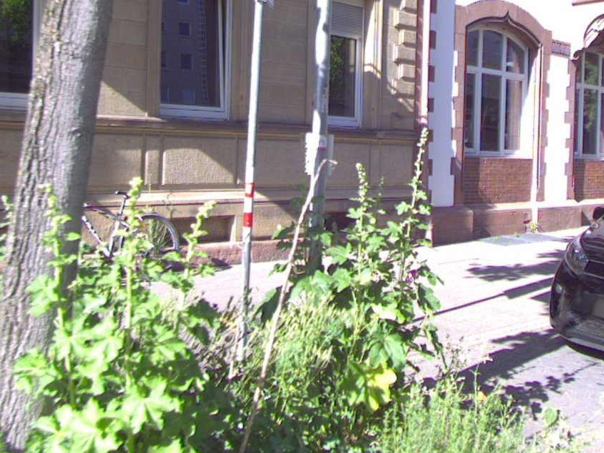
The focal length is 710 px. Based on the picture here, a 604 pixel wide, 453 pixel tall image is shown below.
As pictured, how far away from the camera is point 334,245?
31.1 ft

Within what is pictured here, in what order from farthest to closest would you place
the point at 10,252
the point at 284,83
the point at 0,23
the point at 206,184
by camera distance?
the point at 0,23 → the point at 284,83 → the point at 206,184 → the point at 10,252

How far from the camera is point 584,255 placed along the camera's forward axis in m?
5.58

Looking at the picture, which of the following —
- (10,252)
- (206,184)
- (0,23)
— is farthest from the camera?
(0,23)

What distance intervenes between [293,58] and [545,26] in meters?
5.97

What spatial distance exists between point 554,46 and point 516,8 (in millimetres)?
1334

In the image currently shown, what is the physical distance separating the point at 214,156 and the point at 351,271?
2.06m

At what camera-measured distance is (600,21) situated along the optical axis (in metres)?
12.9

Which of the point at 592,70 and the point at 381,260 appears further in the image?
the point at 592,70

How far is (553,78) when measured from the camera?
42.2 feet

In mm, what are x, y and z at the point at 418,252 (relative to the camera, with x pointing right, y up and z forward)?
(1603, -337, 9820)

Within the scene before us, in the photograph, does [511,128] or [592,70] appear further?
[592,70]

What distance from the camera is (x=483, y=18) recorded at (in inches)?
449

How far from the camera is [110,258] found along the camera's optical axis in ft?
23.8

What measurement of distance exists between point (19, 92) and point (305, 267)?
363 cm

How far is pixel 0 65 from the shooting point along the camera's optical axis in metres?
9.67

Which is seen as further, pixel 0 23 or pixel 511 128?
pixel 511 128

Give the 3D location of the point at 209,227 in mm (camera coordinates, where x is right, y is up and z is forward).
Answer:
(-1100, -12, 8432)

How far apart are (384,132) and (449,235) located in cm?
211

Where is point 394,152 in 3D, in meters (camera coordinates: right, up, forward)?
(1.36, 1.04, 10.29)

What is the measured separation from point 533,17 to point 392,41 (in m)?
3.66

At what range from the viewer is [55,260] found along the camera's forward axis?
709cm

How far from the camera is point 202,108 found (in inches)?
324
